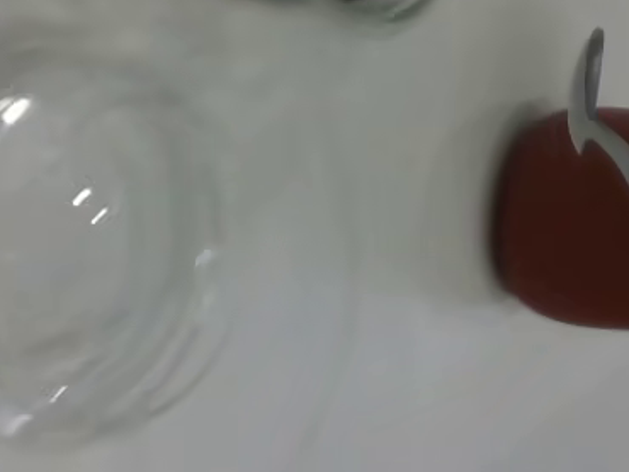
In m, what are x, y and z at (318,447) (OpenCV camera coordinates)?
(0.002, 0.070, 0.348)

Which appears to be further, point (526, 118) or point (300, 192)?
point (526, 118)

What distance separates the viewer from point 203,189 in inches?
11.35

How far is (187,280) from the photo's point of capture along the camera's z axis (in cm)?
28.8

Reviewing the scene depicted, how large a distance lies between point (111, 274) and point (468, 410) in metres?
0.214

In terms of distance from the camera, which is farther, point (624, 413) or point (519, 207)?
point (624, 413)

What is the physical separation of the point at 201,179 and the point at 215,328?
4.4 cm

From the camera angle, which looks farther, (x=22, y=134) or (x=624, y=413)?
(x=624, y=413)

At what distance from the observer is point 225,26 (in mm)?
289

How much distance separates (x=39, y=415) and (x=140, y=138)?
7.2 centimetres

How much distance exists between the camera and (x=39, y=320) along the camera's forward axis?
25.0 cm

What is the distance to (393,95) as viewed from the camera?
362 millimetres

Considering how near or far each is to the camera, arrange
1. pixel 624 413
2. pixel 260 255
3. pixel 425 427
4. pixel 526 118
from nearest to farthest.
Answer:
pixel 260 255 → pixel 425 427 → pixel 526 118 → pixel 624 413

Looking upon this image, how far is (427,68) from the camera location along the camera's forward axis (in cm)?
37.8

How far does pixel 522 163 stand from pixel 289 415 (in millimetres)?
156

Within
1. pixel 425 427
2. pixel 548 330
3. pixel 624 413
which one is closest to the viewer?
pixel 425 427

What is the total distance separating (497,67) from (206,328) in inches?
7.52

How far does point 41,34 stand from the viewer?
24.1 centimetres

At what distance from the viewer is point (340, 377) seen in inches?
13.94

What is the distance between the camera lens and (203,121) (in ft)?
0.937

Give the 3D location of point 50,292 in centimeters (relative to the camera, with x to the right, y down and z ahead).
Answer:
(-6.2, 1.3, 25.1)

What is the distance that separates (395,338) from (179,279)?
4.68 inches

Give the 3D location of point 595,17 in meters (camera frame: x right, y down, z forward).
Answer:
(0.139, -0.108, 0.505)
